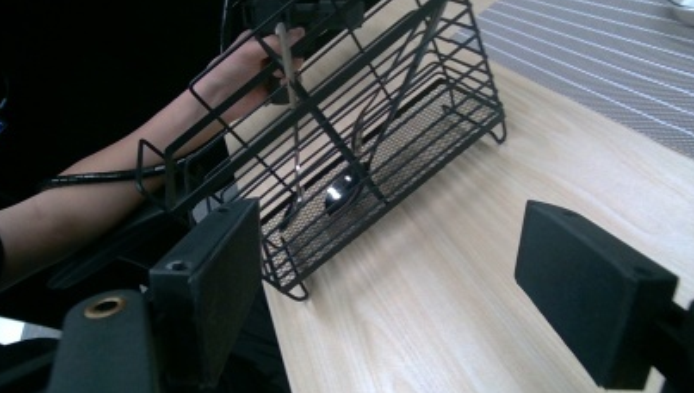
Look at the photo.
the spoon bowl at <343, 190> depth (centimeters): 28
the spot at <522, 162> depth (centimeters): 26
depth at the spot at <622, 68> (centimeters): 26
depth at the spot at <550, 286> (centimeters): 9
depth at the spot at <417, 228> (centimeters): 27
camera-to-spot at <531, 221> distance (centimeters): 9
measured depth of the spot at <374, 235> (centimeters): 29
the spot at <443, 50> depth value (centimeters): 38
